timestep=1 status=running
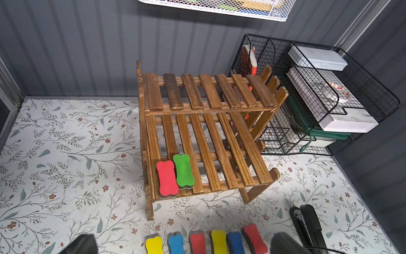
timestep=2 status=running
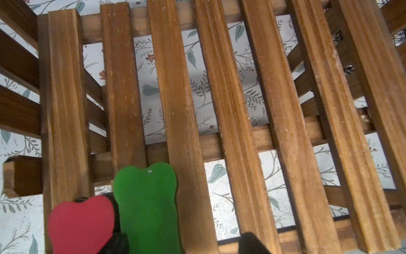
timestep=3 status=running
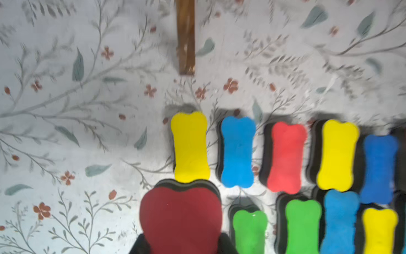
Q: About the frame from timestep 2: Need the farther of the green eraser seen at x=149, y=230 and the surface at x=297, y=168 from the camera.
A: The surface at x=297, y=168
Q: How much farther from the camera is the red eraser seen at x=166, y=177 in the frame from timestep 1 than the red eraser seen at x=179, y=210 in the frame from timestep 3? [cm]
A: 29.4 centimeters
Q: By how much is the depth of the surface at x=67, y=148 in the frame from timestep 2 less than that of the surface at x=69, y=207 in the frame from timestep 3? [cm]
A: 7.1 centimeters
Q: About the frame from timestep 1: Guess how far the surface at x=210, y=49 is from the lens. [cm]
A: 67.7 centimeters
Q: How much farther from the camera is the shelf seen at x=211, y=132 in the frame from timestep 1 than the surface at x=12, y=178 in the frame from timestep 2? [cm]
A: 39.7 centimeters
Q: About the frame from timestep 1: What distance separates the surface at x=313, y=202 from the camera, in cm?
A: 62.7 centimeters
